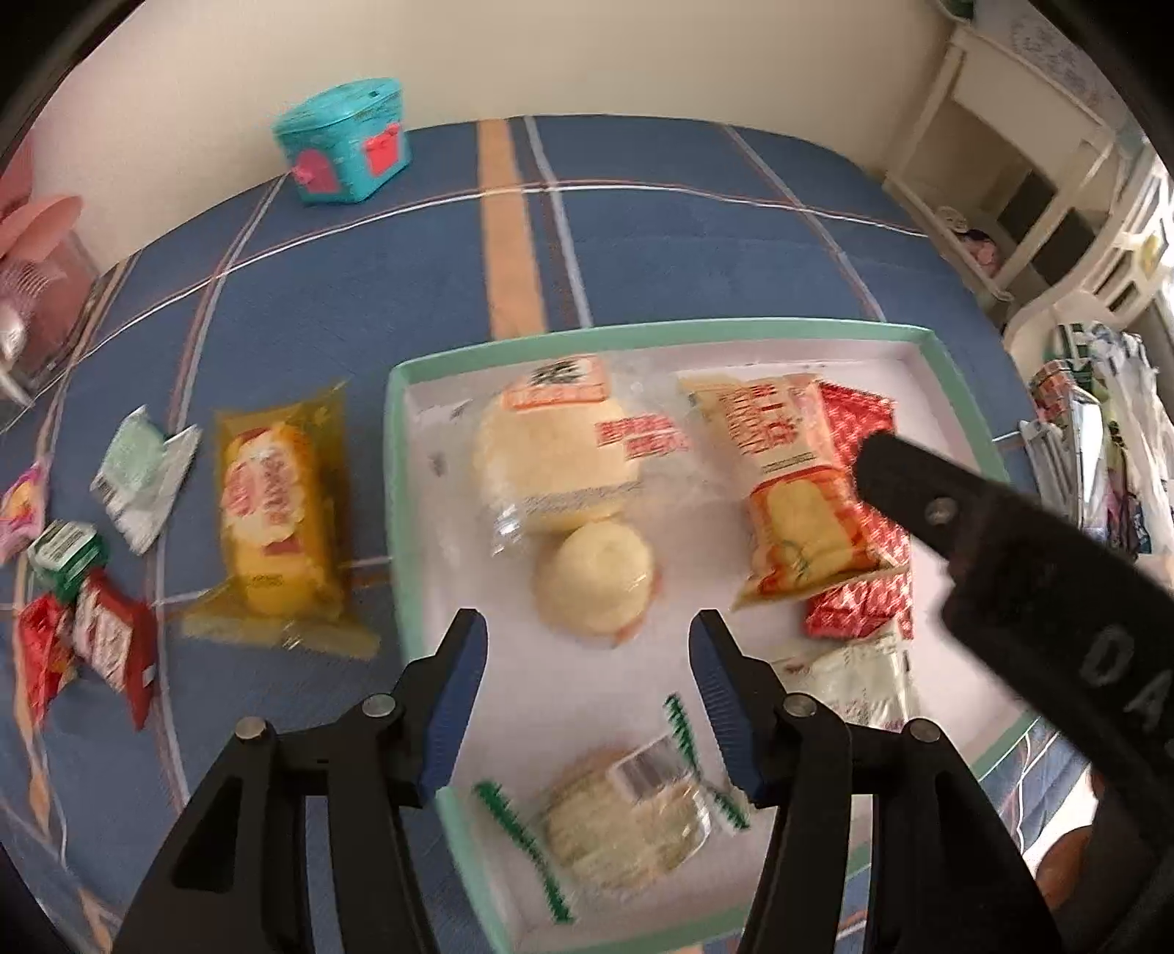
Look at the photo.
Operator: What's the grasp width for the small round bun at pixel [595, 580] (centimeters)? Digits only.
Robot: 3.8
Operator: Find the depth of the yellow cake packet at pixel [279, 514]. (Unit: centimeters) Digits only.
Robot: 12.4
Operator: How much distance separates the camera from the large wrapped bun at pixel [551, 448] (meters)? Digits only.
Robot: 0.125
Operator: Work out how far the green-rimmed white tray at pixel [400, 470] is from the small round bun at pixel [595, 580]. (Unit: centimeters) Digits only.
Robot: 7.8
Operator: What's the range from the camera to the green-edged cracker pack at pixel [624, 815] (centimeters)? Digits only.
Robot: 11.6
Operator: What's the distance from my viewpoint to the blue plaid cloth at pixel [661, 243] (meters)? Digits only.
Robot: 0.235
